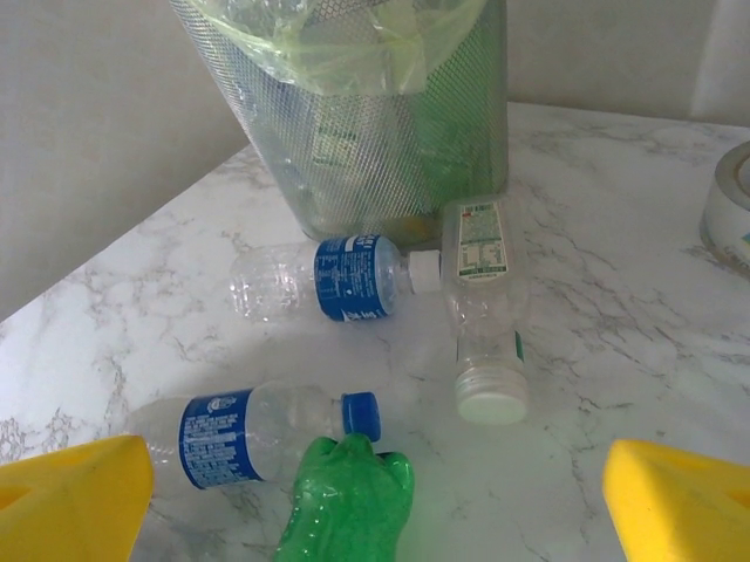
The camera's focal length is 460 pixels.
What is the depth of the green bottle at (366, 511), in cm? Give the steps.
Real size: about 5.8 cm
Opposite edges: (294, 491), (406, 522)
Apparent size = sqrt((406 - 294)^2 + (522 - 491)^2) = 116 px
Depth = focal length * real size / apparent size = 460 * 5.8 / 116 = 23.0 cm
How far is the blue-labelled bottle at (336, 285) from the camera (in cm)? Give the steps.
Real size: about 5.9 cm
Opposite edges: (332, 240), (340, 320)
Apparent size = sqrt((340 - 332)^2 + (320 - 240)^2) = 80 px
Depth = focal length * real size / apparent size = 460 * 5.9 / 80 = 33.9 cm
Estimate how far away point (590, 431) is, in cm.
26.1
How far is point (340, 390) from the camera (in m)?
0.33
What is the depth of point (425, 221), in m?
0.37
